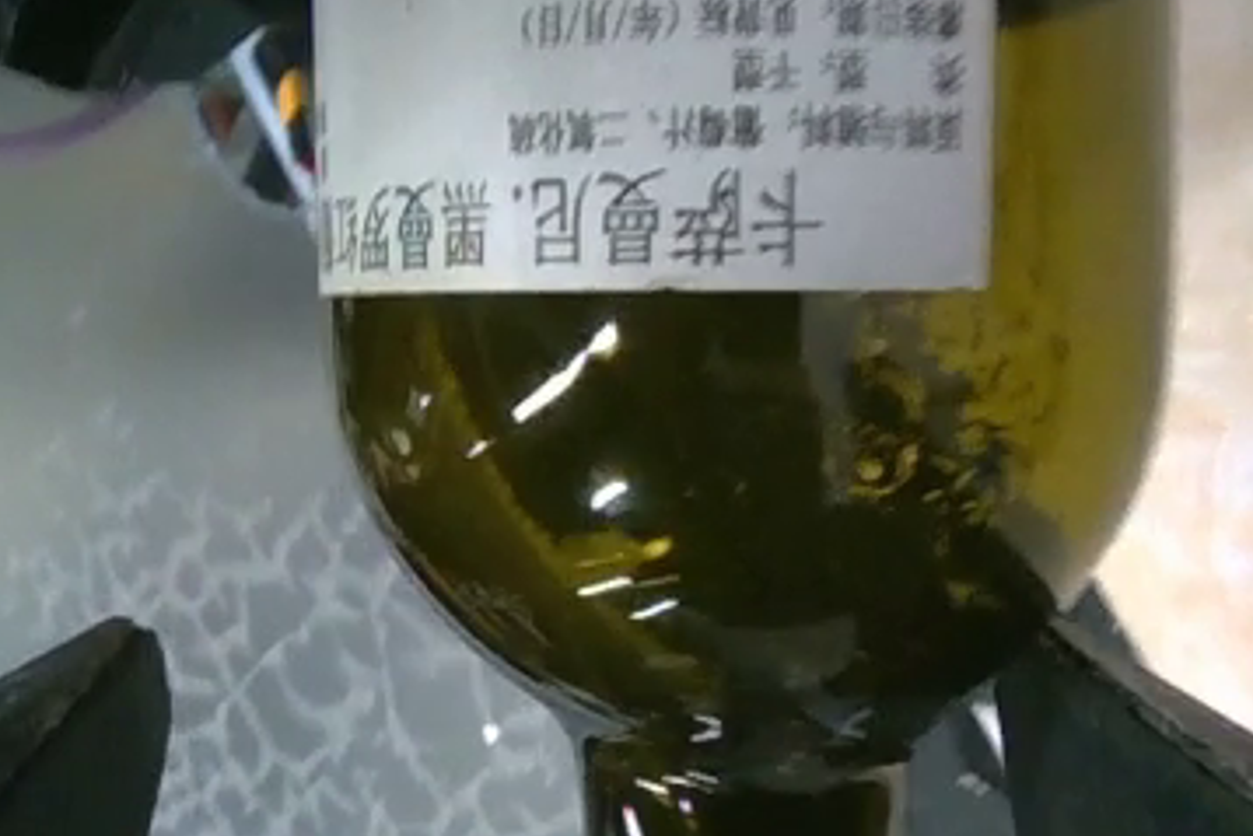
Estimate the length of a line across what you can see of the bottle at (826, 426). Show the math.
Actual size ≈ 6.3 cm
Edge pixels: (344, 426), (1149, 426)
Apparent size = 1149 - 344 = 805 px
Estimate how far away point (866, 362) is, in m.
0.106
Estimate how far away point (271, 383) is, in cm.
47.3
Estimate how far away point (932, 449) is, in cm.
10.8
